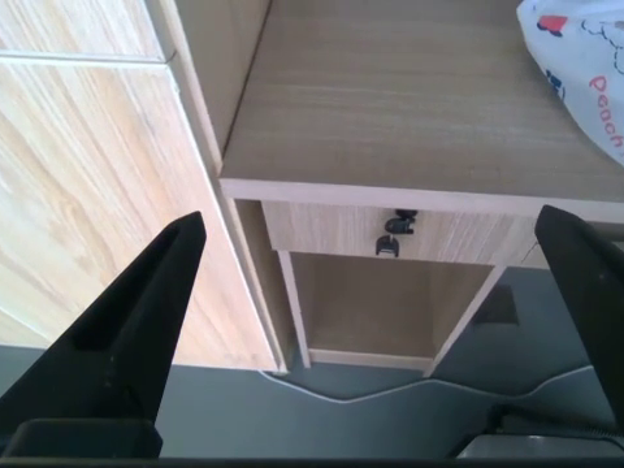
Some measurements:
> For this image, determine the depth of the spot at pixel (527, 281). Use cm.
It's roughly 110.8 centimetres from the lens.
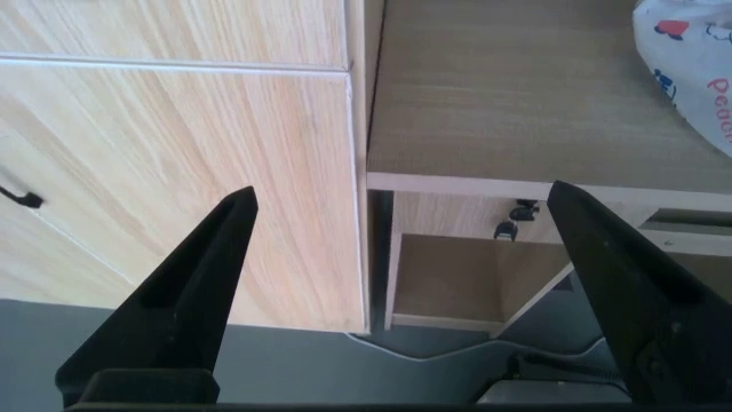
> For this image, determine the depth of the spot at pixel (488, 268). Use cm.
It's roughly 96.9 centimetres from the lens.
